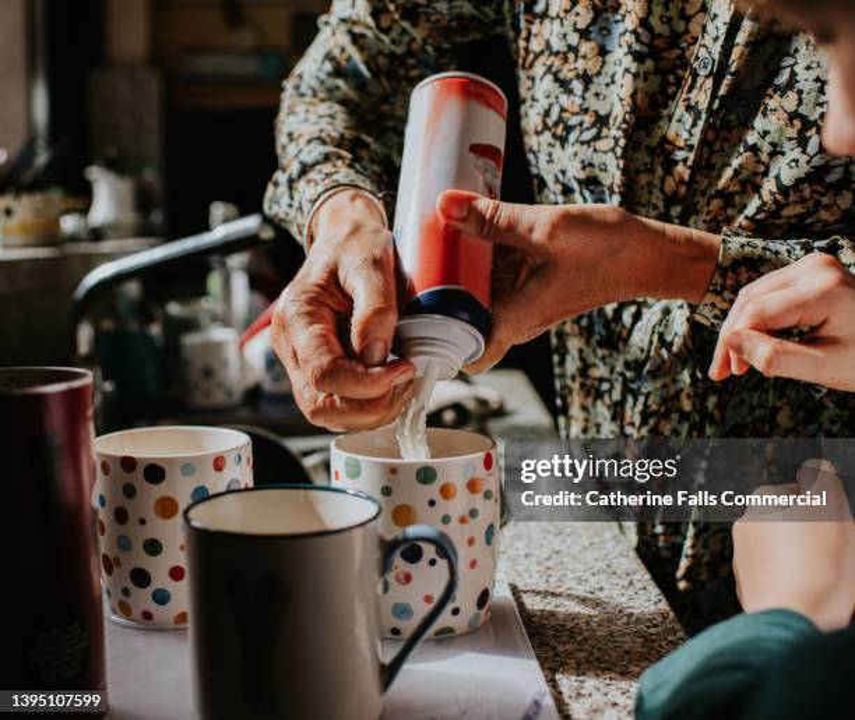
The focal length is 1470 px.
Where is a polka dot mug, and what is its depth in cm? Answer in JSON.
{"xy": [436, 505], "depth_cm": 73.3}
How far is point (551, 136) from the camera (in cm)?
99.7
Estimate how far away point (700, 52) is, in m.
0.901
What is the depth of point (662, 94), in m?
0.935
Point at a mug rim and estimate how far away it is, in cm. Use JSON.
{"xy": [282, 535], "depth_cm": 61.3}
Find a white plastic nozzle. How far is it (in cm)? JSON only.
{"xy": [437, 345], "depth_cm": 77.2}
